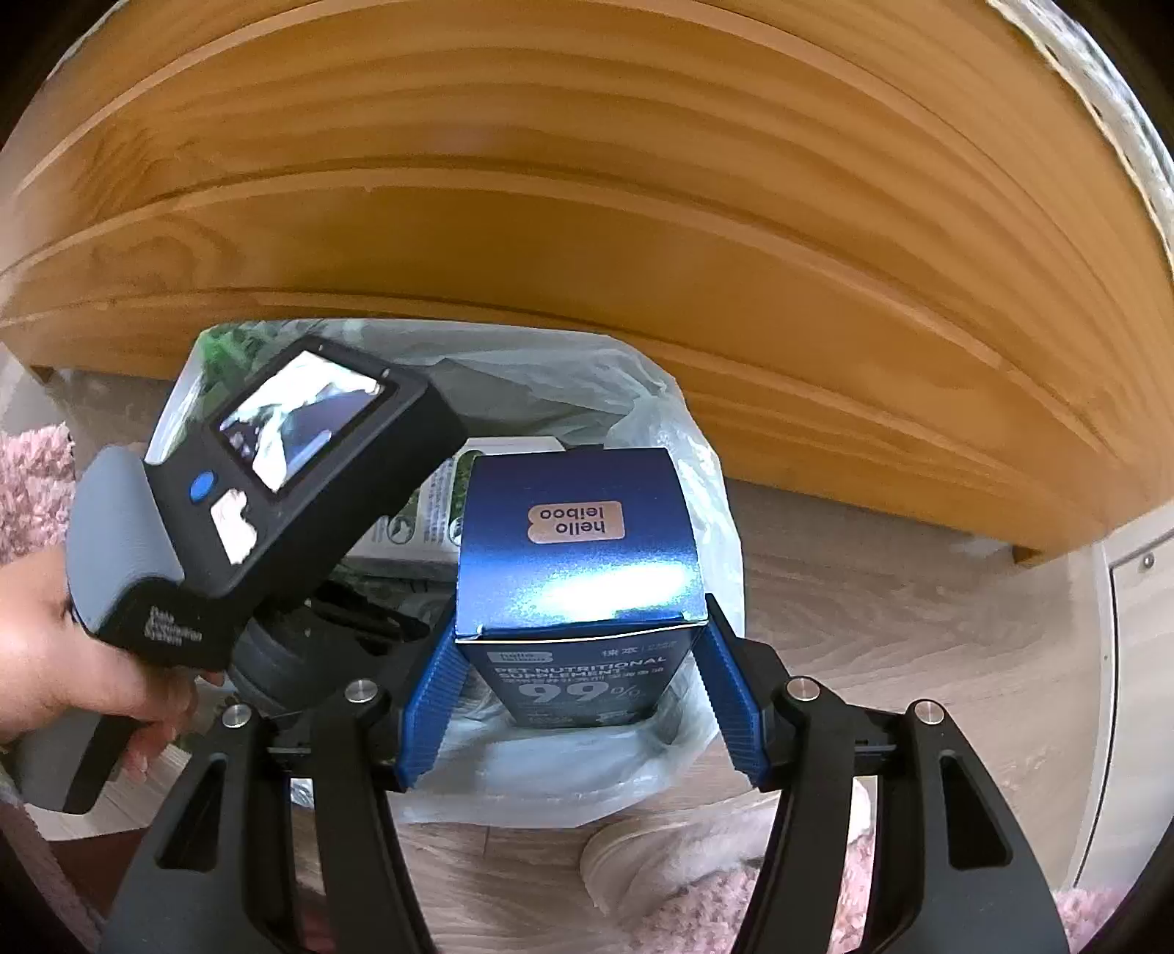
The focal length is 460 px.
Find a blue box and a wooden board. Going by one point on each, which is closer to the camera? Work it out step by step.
Blue box: pixel (580, 594), depth ≈ 10.5 cm
Wooden board: pixel (894, 269), depth ≈ 13.5 cm
Compare the depths: 10.5 < 13.5
Closer: blue box
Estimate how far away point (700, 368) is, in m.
0.226
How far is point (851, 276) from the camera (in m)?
0.147
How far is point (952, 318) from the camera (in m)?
0.144
